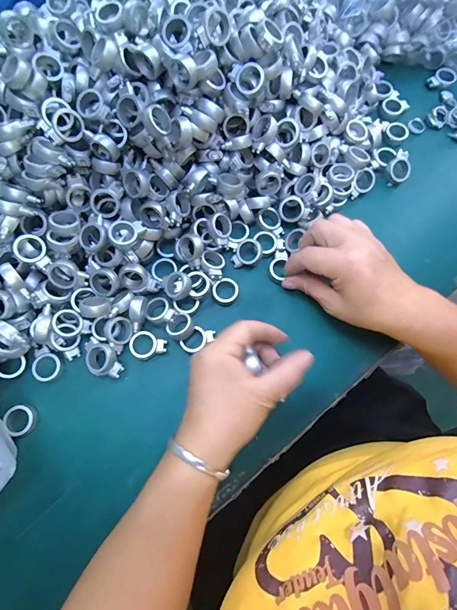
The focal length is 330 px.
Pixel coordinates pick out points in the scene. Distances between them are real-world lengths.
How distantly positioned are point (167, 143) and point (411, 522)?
1.089 feet

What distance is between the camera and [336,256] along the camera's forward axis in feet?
0.886

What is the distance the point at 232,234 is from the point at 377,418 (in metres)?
0.267

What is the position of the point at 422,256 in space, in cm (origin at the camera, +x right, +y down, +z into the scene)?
(20.8, -5.2, 35.2)

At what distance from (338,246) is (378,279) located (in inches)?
1.68

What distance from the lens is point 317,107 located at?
1.027 ft

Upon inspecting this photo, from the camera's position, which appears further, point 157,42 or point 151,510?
point 157,42

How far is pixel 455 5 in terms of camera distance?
381mm

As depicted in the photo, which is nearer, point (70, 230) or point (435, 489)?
point (435, 489)

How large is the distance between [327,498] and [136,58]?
1.282 feet

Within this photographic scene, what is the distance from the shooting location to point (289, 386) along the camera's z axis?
0.251 m

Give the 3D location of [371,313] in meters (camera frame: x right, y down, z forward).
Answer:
(0.120, 0.007, 0.278)

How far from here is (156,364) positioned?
31.2 cm

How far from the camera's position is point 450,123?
39.3cm

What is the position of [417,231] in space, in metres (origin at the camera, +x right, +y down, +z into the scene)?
(0.207, -0.081, 0.361)

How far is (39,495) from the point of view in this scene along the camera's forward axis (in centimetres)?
28.3

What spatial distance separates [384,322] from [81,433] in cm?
28.5

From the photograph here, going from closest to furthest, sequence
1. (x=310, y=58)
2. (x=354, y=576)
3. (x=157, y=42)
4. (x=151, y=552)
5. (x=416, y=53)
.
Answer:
(x=354, y=576), (x=151, y=552), (x=157, y=42), (x=310, y=58), (x=416, y=53)

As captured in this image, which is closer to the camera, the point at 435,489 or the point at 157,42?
the point at 435,489

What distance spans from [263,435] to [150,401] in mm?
108

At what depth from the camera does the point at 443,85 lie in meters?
0.407

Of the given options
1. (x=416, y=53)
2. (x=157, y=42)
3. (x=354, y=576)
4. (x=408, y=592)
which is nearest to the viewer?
(x=408, y=592)

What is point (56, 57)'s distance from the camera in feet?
0.984
